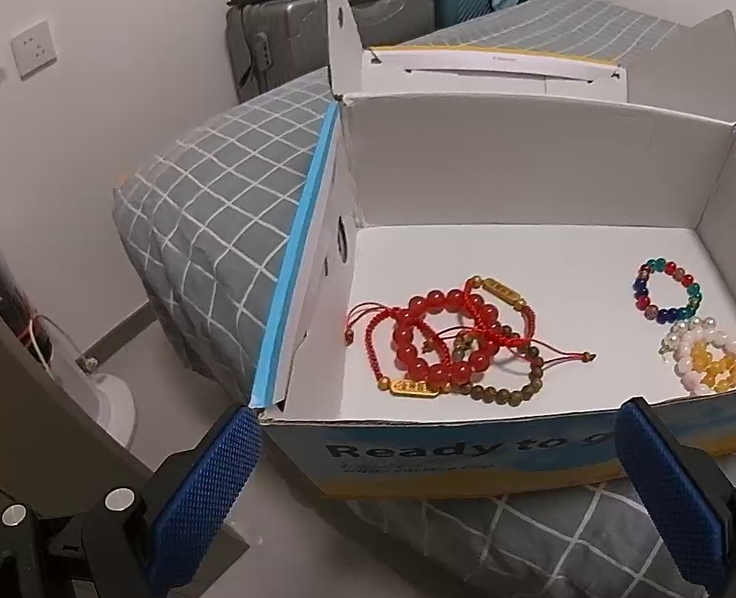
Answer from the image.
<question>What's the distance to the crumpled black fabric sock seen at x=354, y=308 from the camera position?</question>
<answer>Not found.</answer>
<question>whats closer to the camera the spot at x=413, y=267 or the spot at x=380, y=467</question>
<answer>The spot at x=380, y=467.</answer>
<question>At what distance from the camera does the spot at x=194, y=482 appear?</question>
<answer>3.3 inches.</answer>
